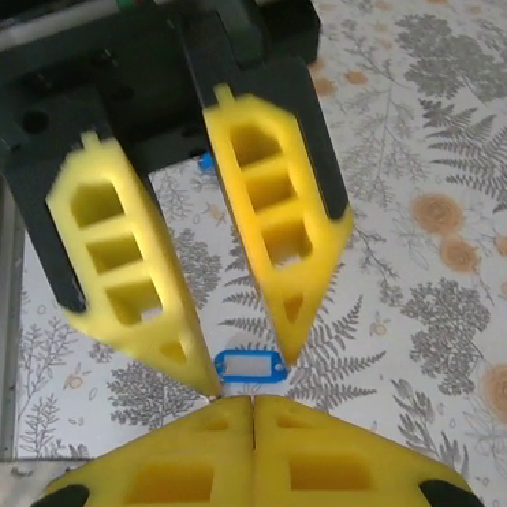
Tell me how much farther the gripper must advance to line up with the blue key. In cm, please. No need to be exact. 20 centimetres
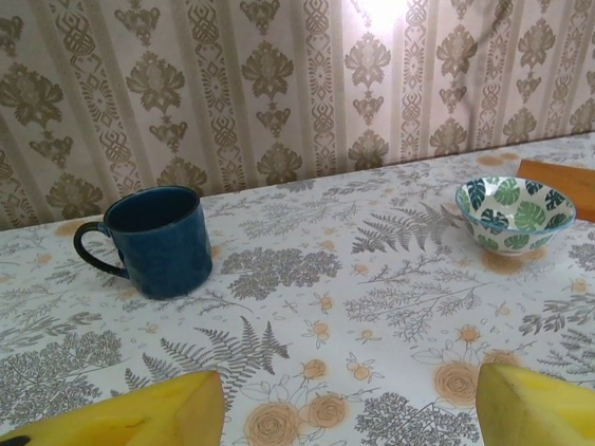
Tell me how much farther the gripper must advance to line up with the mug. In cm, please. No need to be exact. 26 centimetres
